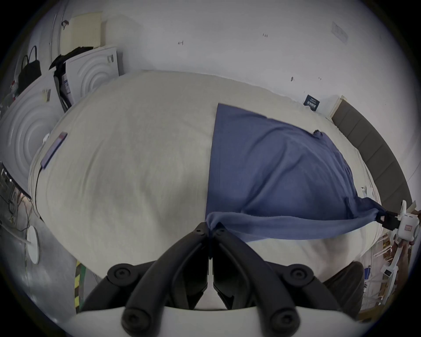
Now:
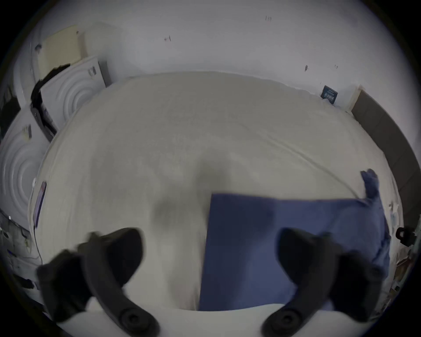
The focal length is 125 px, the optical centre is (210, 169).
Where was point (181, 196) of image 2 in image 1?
[197, 128]
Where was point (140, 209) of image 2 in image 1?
[172, 132]
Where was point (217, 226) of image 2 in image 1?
[216, 141]
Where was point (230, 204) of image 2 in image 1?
[222, 134]
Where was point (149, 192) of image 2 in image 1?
[178, 126]
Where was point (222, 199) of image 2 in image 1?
[218, 132]
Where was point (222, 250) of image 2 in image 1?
[219, 150]
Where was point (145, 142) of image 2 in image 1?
[173, 108]
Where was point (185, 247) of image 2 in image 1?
[198, 147]
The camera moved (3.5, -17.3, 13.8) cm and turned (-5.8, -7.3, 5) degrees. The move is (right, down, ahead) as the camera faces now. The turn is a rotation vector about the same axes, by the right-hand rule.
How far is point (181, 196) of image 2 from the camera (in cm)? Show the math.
In image 1: (197, 128)
Lens distortion: small
Without the rotation = (197, 128) rotated by (5.8, 7.3, -5) degrees = (209, 114)
Parallax in y = 114 - 196 = -82 px
Pixels from centre = 114 - 169 = -55 px
Depth = (focal length · move down - pixels from centre · move ahead) / parallax = (125 · (-17.3) - (-55) · 13.8) / (-82) = (-2162.5 - (-759)) / (-82) = -1403.5 / (-82) = 17.1 cm
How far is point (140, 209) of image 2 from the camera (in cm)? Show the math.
In image 1: (172, 132)
Lens distortion: too large to triangulate
Depth ≈ 15.7 cm
